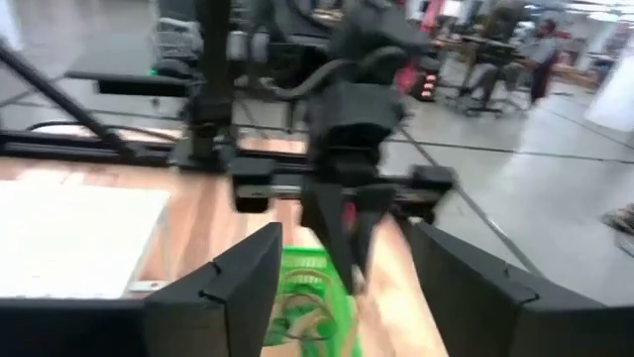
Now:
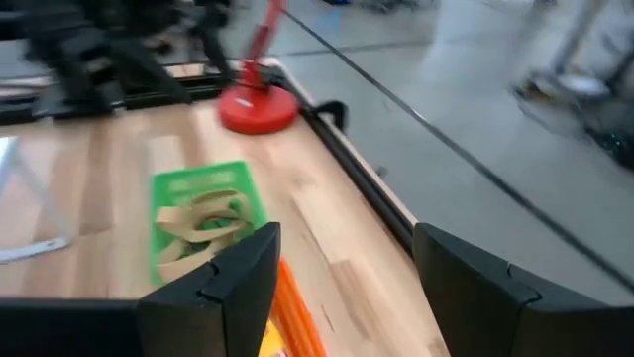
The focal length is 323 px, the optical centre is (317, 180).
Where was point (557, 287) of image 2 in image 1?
on the gripper
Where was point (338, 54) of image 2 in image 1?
[417, 146]
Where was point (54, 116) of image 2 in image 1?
[180, 166]
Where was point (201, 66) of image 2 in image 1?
[304, 144]
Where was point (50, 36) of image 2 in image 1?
[203, 107]
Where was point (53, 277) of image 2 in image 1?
hidden
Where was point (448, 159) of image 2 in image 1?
hidden
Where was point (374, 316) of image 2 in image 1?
out of view
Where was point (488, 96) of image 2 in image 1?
[577, 221]
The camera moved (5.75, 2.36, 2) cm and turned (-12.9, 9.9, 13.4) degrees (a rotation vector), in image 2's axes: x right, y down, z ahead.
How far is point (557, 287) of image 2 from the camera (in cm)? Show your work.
Same point in image 1: it moves with the camera, so can't triangulate
Estimated depth ~ 6.4 cm
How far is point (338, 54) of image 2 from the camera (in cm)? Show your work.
Same point in image 1: (417, 146)
Lens distortion: small
Without the rotation = (417, 146) rotated by (12.9, -9.9, -13.4) degrees = (343, 56)
Disparity in x = 343 - 338 = 5 px, too small to triangulate
Estimated depth ~ 326.8 cm
